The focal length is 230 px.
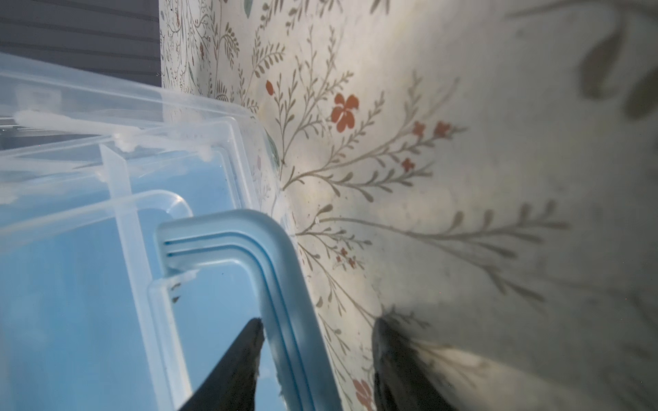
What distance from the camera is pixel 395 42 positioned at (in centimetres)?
6.7

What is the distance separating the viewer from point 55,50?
44.9 centimetres

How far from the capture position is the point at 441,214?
0.216 feet

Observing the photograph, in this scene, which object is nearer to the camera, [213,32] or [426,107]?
[426,107]

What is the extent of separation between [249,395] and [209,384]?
0.085ft

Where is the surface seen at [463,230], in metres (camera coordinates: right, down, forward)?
(0.039, 0.008, 0.062)

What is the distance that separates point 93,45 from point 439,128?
26.95 inches

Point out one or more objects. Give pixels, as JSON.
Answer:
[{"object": "blue handle", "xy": [271, 271]}]

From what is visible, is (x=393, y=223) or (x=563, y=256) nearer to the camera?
(x=563, y=256)

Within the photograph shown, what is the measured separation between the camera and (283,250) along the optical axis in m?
0.07

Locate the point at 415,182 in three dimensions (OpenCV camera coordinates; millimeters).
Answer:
(30, -5, 70)

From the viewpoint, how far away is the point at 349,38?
0.08 metres

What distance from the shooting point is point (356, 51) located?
3.10 inches

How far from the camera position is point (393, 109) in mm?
72

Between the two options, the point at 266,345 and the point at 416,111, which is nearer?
the point at 416,111

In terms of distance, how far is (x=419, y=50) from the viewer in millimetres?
62

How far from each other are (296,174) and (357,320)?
0.246ft
